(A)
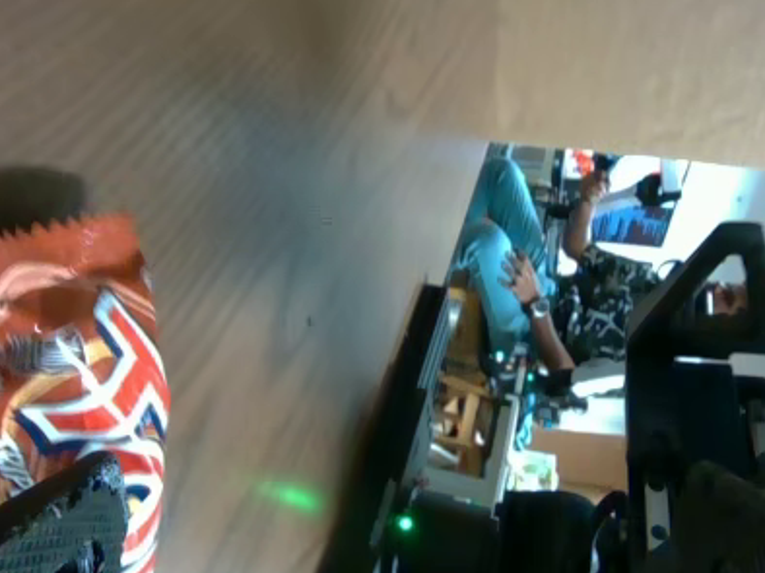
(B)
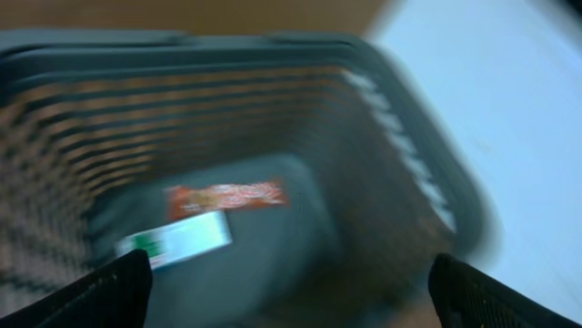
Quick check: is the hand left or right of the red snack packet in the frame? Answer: right
